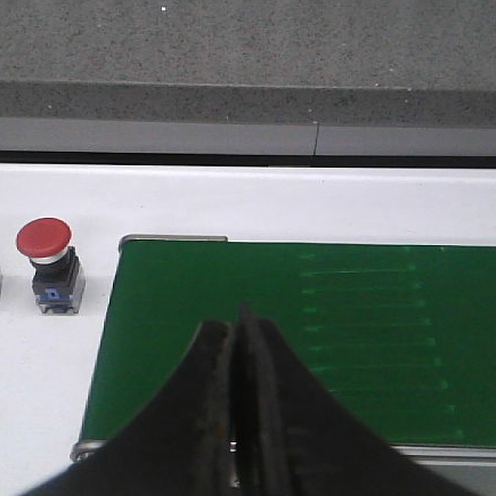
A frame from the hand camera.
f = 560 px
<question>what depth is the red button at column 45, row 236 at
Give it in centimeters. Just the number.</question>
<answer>40.5</answer>
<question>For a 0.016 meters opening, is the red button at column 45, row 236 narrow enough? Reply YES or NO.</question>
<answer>NO.</answer>
